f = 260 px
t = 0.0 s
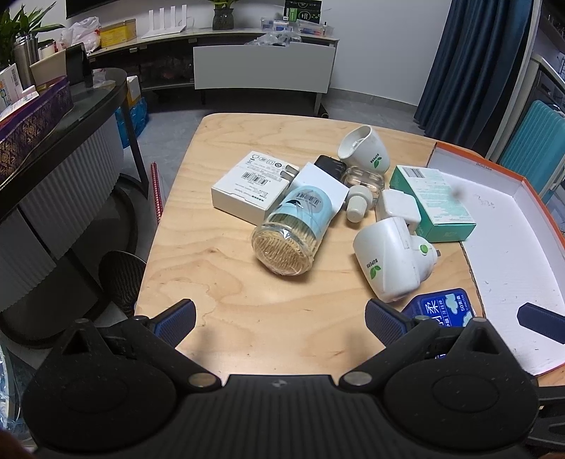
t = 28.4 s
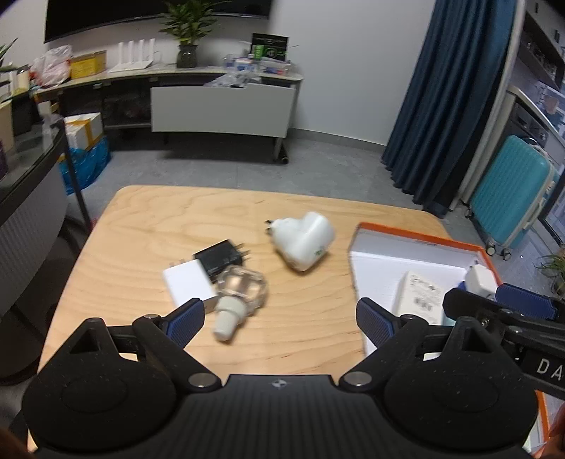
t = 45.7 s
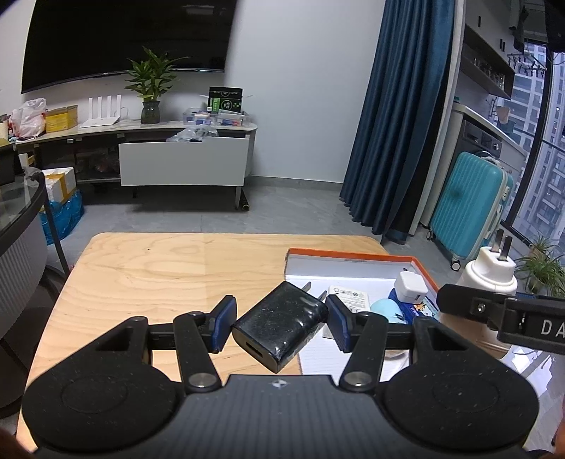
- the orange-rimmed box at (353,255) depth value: 0.401 m
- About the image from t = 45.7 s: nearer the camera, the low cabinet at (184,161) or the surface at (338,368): the surface at (338,368)
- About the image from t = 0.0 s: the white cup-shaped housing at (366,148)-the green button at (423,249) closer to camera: the green button
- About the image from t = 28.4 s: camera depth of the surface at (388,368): 0.064 m
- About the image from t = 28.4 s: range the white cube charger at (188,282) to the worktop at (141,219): 0.151 m
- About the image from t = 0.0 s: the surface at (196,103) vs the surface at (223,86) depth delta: 0.288 m
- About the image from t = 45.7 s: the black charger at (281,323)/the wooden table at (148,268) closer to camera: the black charger
